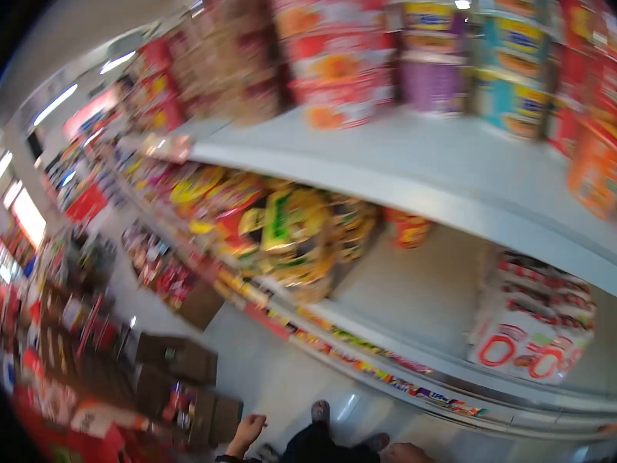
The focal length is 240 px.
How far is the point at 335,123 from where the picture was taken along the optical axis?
0.35 meters

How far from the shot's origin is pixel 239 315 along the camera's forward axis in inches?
60.80

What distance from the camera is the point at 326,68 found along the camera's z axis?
272mm

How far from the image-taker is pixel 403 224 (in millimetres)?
547

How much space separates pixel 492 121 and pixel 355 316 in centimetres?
47.1

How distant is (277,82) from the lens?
404mm

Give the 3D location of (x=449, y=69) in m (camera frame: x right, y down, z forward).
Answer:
(0.218, -0.265, 0.264)

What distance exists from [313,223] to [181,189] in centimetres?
41.2

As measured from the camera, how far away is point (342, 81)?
287 millimetres

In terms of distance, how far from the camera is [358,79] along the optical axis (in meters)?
0.29

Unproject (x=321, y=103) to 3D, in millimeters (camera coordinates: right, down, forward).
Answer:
(16, -187, 309)

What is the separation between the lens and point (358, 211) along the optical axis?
0.49 m

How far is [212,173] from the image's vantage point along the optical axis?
603mm

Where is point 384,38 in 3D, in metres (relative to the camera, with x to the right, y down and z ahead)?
(0.129, -0.360, 0.314)
